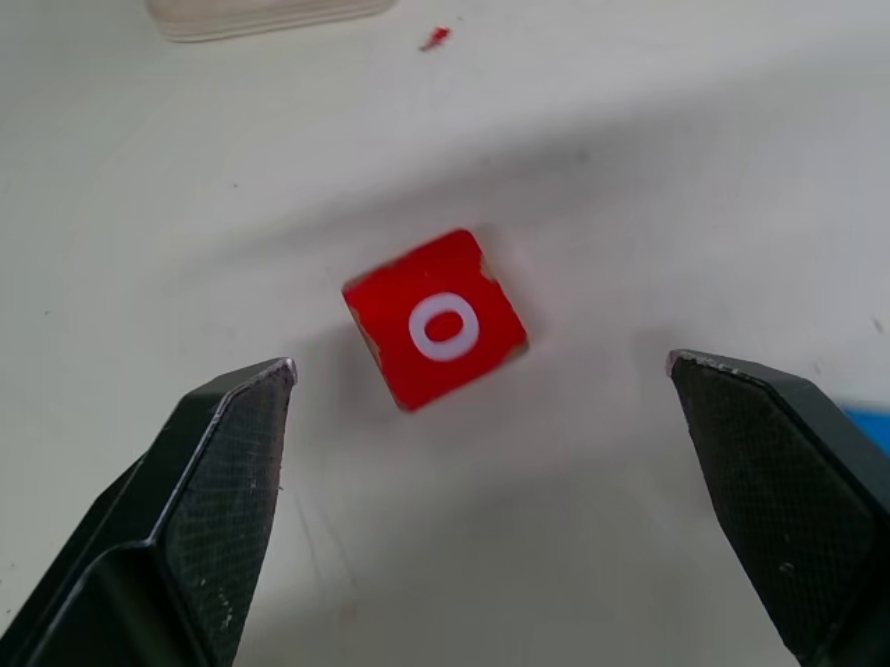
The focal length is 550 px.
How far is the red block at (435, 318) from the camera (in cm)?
12.4
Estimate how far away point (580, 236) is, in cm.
13.3
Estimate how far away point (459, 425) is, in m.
0.120
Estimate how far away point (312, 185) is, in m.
0.135
